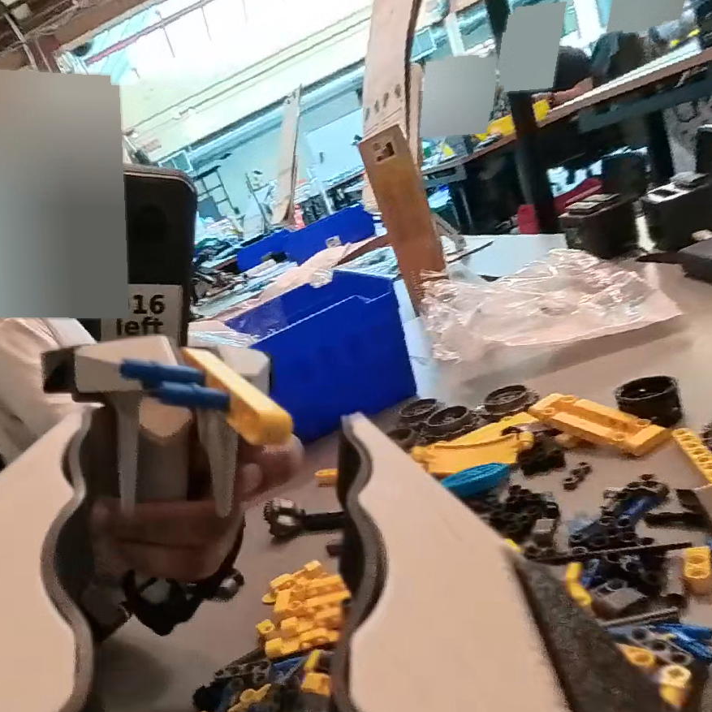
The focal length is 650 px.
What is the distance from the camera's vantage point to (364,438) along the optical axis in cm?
12.4

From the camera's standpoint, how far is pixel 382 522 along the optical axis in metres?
0.100

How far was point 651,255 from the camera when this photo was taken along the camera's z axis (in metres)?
0.727

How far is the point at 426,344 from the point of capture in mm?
732

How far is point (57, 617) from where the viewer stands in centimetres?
7.1

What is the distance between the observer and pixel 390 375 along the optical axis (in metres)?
0.580

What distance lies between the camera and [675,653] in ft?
0.768

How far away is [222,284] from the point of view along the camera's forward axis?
7.095 feet
